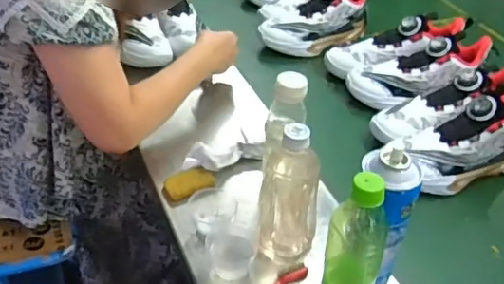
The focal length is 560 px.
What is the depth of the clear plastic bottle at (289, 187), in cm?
67.6
